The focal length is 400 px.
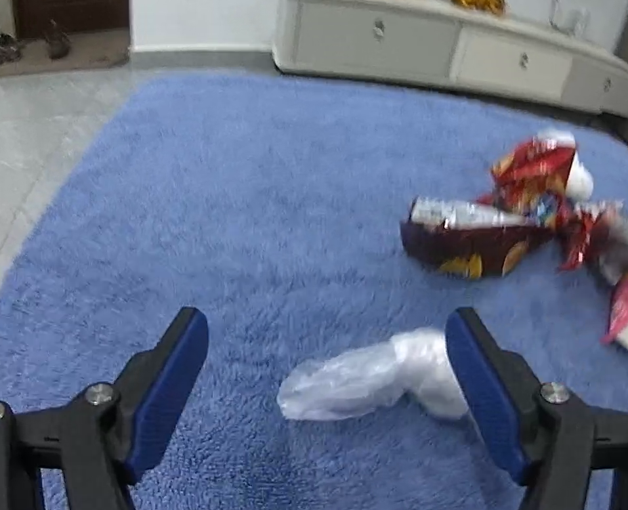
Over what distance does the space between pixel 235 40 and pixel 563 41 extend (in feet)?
4.58

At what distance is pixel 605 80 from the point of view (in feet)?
4.56

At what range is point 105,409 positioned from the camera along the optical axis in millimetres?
71

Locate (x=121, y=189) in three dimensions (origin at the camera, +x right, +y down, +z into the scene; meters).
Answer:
(-0.126, -0.040, 0.240)

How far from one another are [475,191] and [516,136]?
0.13 metres

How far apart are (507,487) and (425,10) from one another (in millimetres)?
1395

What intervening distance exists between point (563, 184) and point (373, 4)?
117.0cm

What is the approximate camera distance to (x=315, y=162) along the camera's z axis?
0.28m

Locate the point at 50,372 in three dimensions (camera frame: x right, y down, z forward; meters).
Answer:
(-0.120, 0.058, 0.151)

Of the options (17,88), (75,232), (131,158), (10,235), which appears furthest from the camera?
(17,88)

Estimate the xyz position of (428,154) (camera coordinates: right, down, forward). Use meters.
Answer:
(0.092, -0.080, 0.308)

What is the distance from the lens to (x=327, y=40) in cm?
119.4

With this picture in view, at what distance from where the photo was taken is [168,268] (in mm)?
203

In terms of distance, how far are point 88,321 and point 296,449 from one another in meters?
0.11

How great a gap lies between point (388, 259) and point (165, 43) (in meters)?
1.56

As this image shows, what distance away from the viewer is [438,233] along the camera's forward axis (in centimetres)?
19.2

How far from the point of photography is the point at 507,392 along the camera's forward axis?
74mm

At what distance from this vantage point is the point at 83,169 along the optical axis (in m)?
0.25

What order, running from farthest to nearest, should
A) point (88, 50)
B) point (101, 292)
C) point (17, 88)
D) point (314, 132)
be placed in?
1. point (88, 50)
2. point (17, 88)
3. point (314, 132)
4. point (101, 292)

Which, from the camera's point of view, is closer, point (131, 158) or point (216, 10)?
point (131, 158)

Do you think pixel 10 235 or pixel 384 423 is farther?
pixel 10 235

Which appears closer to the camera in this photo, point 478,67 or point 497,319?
point 497,319

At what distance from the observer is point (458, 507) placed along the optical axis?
0.13 meters
